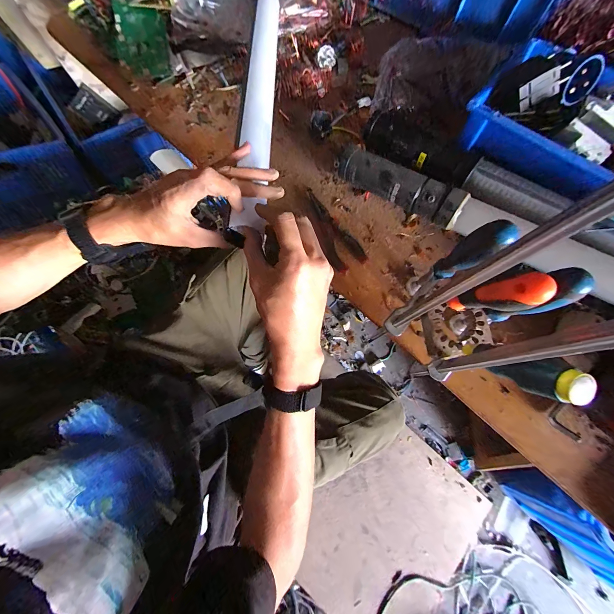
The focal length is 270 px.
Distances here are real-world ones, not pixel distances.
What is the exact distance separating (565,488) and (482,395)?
139 mm

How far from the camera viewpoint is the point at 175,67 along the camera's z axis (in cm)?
52.8

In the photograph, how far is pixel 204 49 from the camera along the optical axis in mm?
542

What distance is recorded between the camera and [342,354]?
43.68 inches

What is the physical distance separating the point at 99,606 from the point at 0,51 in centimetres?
190.9

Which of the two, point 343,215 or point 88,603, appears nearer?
point 88,603

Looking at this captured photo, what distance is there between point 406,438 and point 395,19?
1.200 meters

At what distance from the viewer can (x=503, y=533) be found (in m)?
0.974

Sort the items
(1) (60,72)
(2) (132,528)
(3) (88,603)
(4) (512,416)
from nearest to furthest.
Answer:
(3) (88,603), (2) (132,528), (4) (512,416), (1) (60,72)

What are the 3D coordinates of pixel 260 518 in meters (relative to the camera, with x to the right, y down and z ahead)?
(-0.047, 0.214, 0.276)

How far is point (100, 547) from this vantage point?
22.6cm

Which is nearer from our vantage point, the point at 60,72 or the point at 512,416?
the point at 512,416

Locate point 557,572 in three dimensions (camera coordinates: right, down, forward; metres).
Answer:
(0.913, 0.970, 0.994)

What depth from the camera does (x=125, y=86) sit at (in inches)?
21.44

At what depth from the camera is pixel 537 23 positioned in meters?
0.468

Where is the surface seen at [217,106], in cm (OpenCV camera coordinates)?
(-17.1, -38.4, 52.4)

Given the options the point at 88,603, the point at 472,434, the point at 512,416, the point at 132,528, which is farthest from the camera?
the point at 472,434

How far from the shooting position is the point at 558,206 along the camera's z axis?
0.369m

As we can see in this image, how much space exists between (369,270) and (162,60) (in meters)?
0.559

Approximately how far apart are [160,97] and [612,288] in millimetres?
797

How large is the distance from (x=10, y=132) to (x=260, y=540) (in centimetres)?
209.0

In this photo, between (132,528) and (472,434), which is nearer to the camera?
(132,528)

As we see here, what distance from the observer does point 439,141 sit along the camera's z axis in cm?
42.4
